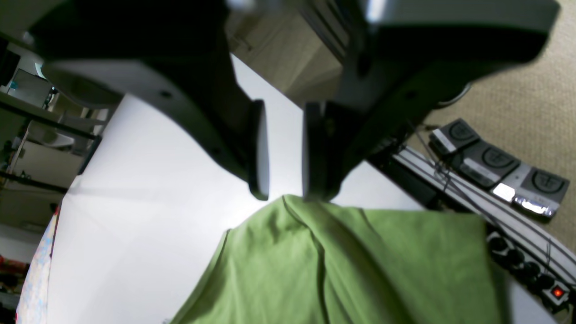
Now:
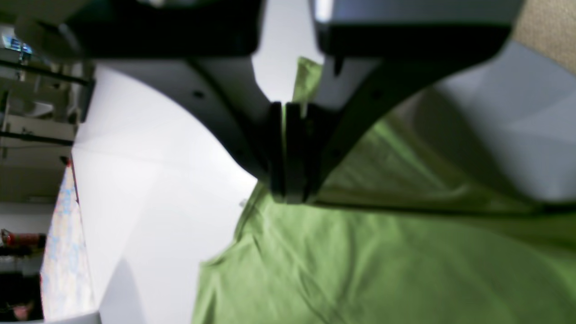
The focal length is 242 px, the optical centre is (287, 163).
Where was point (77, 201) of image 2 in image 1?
[50, 256]
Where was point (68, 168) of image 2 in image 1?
[55, 216]
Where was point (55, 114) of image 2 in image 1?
[74, 147]
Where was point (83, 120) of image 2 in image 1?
[80, 173]
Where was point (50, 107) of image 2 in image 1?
[72, 140]
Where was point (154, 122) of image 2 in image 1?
[131, 197]
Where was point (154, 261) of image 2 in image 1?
out of view
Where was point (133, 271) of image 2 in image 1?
out of view
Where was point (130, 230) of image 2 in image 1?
[81, 313]
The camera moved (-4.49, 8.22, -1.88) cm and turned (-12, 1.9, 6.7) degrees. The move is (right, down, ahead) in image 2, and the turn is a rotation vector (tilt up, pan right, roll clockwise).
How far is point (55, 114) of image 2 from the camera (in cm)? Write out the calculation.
Same point in image 1: (74, 147)
Lens distortion: small
Corrected for the turn = (74, 147) rotated by (12, -1.9, -6.7) degrees = (50, 121)
Parallax in y = 121 − 114 = 7 px, too small to triangulate
Estimated depth ≈ 358.3 cm
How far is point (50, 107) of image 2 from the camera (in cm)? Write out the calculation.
Same point in image 1: (72, 140)
Lens distortion: small
Corrected for the turn = (72, 140) rotated by (12, -1.9, -6.7) degrees = (45, 114)
Parallax in y = 114 − 107 = 7 px, too small to triangulate
Estimated depth ≈ 350.9 cm
